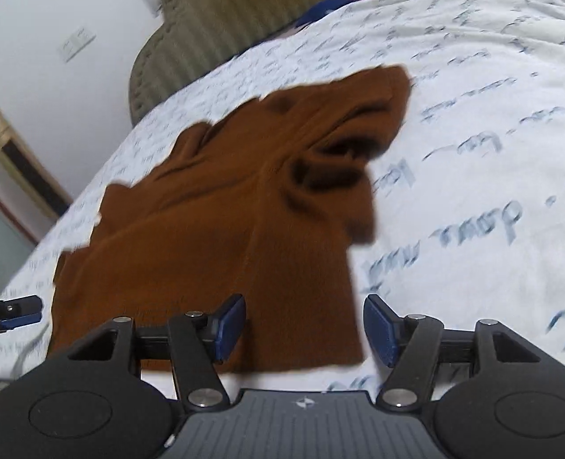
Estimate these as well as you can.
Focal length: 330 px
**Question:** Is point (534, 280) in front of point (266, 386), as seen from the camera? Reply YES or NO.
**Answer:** YES

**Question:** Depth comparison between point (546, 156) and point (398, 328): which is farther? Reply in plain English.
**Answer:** Comparing point (546, 156) with point (398, 328), the object at greater depth is point (546, 156).

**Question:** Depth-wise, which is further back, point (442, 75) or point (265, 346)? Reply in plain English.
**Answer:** Between point (442, 75) and point (265, 346), the one lying at greater depth is point (442, 75).

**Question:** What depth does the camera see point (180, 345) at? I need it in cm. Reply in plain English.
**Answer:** Point (180, 345) appears at a camera distance of 7.9 cm.

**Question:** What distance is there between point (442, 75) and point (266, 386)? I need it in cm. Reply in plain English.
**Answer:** The real-world distance between point (442, 75) and point (266, 386) is approximately 29.2 cm.

